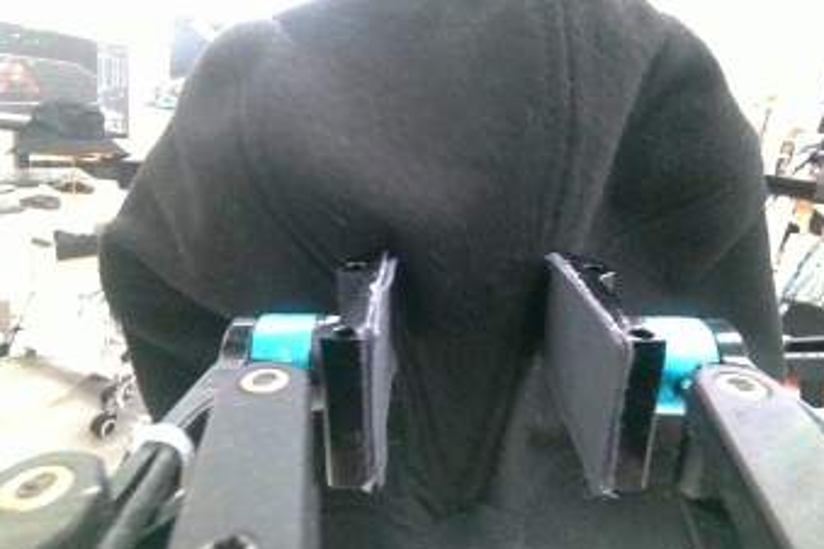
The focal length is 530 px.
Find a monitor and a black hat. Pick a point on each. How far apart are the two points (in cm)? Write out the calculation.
Monitor: pixel (25, 66), depth ≈ 149.5 cm
Black hat: pixel (64, 132), depth ≈ 137.3 cm
Gap in the image plane ≈ 29.4 cm
Depth gap = 149.5 − 137.3 = 12.2 cm
Straight-line distance = √(gap in the image plane² + depth gap²) = √(29.4² + 12.2²) = 31.8 cm
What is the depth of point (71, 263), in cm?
237.2
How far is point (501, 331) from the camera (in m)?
0.16
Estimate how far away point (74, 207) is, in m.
1.42
